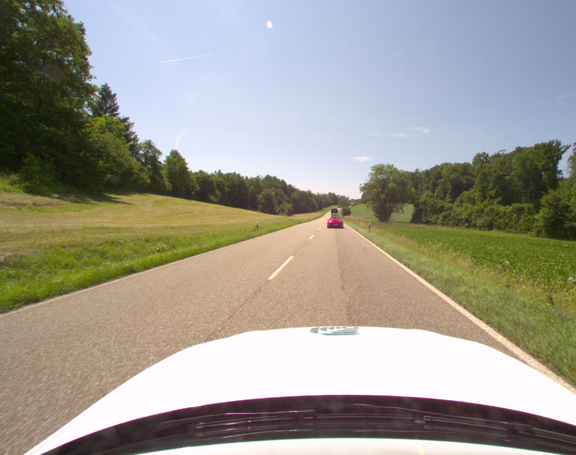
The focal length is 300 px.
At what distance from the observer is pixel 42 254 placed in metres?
9.13

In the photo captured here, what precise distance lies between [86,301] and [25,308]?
2.62 ft

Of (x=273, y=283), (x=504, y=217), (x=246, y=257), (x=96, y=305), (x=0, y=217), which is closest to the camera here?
(x=96, y=305)

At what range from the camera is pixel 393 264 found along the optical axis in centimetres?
886

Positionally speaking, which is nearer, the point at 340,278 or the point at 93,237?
the point at 340,278

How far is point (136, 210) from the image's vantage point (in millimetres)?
33052

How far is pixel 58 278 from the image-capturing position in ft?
23.2

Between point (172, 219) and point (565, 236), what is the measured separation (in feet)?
213

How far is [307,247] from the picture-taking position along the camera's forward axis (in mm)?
14417

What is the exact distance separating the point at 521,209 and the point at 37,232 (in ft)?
261

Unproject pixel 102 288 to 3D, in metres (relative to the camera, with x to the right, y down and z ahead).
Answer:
(-3.80, 1.25, 7.02)

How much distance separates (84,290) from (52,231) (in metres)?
6.41

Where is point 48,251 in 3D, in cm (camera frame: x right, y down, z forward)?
(-643, 62, 934)

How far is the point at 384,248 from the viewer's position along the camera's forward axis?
12.5 m

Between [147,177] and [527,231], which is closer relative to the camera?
[527,231]

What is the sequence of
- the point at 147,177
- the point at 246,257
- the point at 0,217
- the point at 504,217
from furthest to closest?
the point at 147,177 > the point at 504,217 > the point at 0,217 > the point at 246,257

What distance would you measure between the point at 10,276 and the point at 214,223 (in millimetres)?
21515

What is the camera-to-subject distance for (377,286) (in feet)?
20.2

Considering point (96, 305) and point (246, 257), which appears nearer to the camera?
point (96, 305)

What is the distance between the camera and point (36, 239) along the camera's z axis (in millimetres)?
10209

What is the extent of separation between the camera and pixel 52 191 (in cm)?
2986

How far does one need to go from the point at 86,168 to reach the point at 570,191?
75.6 meters

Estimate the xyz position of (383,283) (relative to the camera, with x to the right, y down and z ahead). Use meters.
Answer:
(2.14, 1.21, 6.48)
